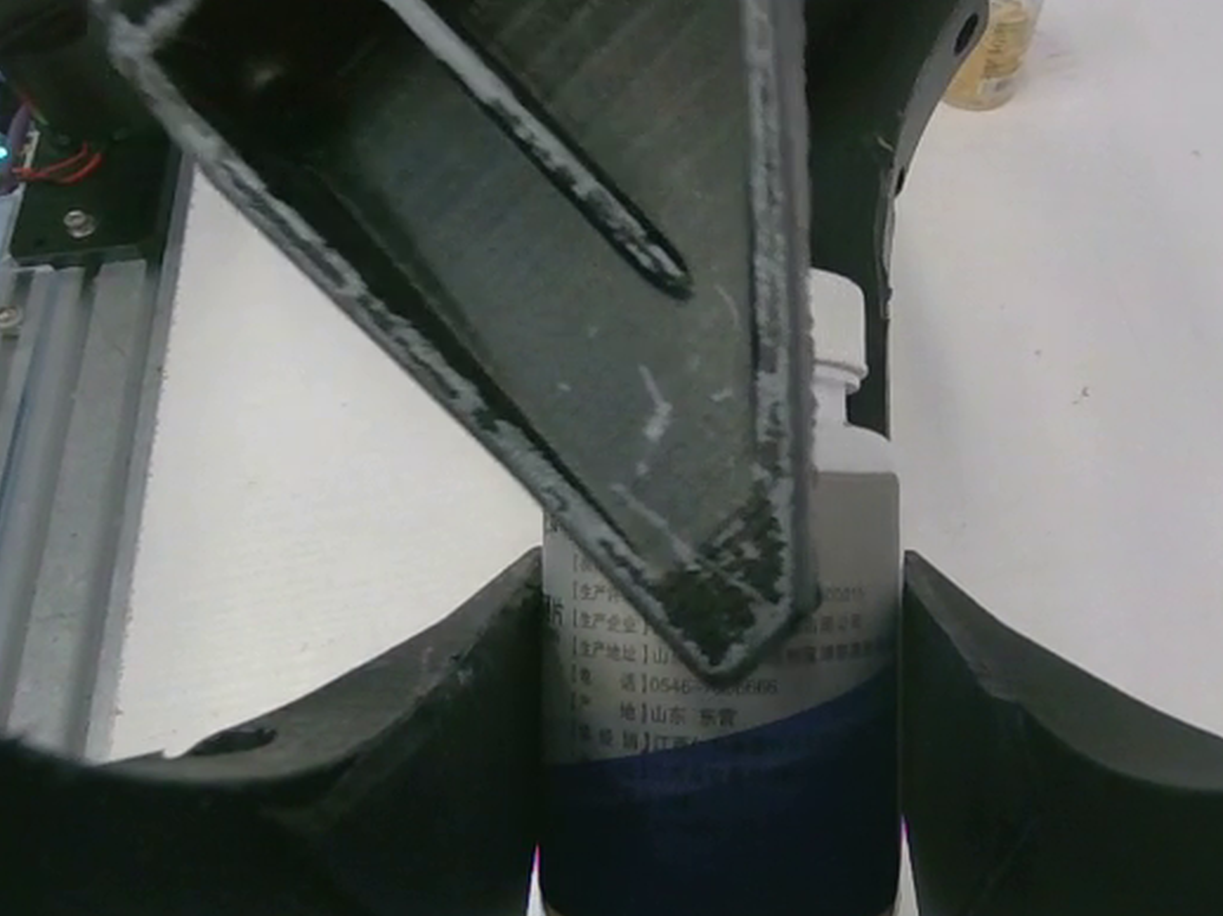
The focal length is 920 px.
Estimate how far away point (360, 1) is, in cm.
8.9
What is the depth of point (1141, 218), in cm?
46.2
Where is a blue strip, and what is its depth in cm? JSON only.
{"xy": [754, 839], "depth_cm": 10.3}
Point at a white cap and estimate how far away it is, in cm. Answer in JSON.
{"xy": [836, 301], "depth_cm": 12.0}
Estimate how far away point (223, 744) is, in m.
0.073
